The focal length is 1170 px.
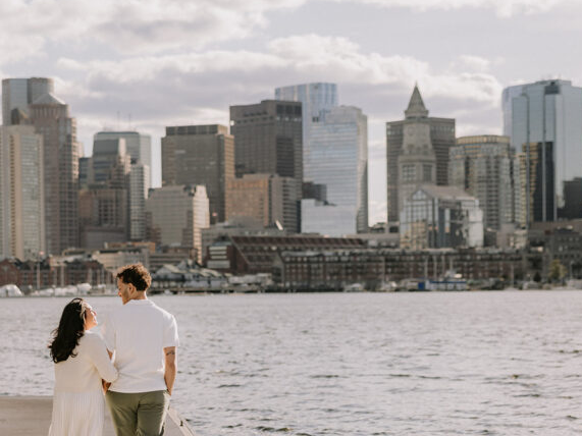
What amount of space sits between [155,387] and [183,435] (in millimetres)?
8219

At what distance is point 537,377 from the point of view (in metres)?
50.0

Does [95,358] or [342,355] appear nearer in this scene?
[95,358]

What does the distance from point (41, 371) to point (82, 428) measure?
42.8m

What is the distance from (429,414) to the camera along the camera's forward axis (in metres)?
35.7

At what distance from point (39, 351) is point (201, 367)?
18.2 metres

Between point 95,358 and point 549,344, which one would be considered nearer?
point 95,358

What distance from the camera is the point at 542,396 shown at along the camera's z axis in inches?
1636

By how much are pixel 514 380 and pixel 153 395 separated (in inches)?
1522

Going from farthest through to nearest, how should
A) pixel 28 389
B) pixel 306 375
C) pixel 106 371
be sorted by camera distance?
pixel 306 375
pixel 28 389
pixel 106 371

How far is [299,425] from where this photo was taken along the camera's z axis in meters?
32.9

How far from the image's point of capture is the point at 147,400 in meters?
11.6

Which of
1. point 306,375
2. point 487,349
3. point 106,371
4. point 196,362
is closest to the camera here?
point 106,371

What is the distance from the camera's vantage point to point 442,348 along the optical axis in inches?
2825

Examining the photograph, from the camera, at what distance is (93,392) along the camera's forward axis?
11.7 meters

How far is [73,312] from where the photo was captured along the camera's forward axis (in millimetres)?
11647

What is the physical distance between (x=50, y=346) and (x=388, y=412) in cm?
2599

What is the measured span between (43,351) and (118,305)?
198 feet

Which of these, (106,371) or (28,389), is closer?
(106,371)

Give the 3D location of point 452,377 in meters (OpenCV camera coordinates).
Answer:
(6.76, 6.71, 49.87)

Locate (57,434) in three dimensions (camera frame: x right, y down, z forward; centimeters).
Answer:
(-235, 218, 1173)

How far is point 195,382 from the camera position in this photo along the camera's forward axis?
47231 millimetres

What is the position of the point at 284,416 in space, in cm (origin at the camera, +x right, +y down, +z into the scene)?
(-19, 593, 3516)
